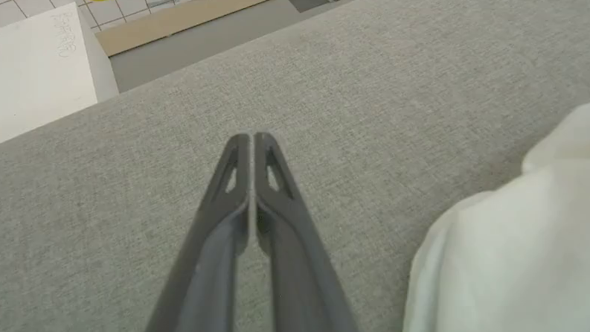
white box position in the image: [10, 81]
